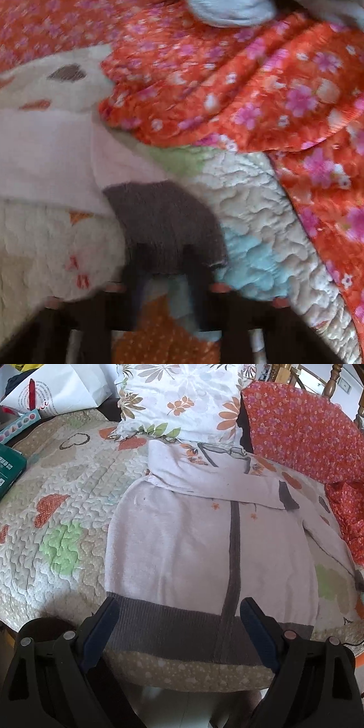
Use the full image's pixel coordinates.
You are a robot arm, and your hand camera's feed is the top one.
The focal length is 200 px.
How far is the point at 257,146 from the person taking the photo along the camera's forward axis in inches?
7.38

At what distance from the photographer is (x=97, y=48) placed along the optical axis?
0.36 m

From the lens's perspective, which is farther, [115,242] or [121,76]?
[121,76]

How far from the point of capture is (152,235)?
126mm

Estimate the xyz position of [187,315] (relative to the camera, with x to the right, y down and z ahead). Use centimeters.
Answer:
(0.5, 8.2, 10.1)

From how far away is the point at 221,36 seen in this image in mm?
204

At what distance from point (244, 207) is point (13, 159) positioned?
23.5cm

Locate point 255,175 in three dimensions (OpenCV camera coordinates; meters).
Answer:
(0.074, -0.008, 0.189)

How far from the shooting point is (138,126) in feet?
0.63

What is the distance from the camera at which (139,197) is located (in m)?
0.14

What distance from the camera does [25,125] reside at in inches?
7.17

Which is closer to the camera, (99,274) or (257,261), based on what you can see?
(99,274)

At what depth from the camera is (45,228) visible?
0.392 feet

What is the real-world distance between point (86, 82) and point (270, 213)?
1.003ft

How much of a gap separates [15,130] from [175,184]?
0.21 meters

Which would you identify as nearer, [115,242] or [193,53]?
[115,242]

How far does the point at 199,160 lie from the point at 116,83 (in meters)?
0.19

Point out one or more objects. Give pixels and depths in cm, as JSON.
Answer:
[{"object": "stretched sleeve", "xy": [167, 221], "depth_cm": 13.4}]
